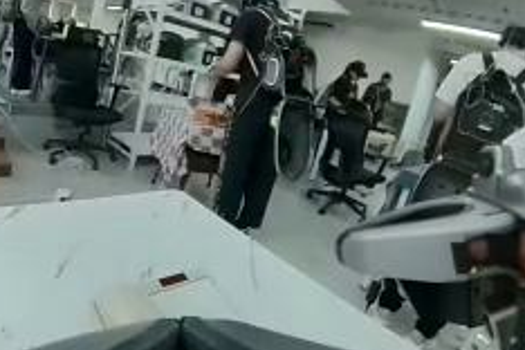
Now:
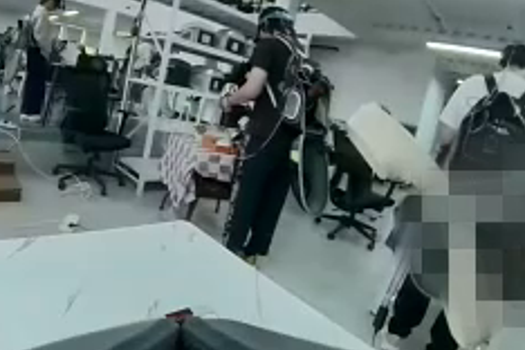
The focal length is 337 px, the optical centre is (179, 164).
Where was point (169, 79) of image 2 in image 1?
[161, 52]
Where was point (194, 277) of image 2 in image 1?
[187, 246]
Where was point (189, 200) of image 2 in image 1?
[181, 174]
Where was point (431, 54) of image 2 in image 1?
[427, 34]
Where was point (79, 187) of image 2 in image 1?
[70, 161]
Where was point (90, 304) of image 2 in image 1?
[82, 272]
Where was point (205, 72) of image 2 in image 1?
[198, 46]
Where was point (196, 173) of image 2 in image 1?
[188, 147]
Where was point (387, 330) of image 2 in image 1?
[378, 304]
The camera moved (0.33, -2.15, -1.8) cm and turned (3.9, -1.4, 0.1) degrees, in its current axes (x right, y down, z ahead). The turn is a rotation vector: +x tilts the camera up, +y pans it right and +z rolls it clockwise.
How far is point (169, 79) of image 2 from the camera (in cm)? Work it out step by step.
Match in image 1: (161, 52)
Lens distortion: small
With the camera's turn undone = (161, 52) rotated by (-3.9, 1.4, -0.1) degrees = (169, 77)
Shift in y = 77 - 79 = -2 px, too small to triangulate
Estimated depth: about 317.5 cm
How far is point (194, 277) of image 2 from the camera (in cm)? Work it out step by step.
Match in image 1: (187, 246)
Lens distortion: small
With the camera's turn undone = (187, 246) rotated by (-3.9, 1.4, -0.1) degrees = (196, 271)
Shift in y = 271 - 277 = -6 px, too small to triangulate
Estimated depth: about 61.2 cm
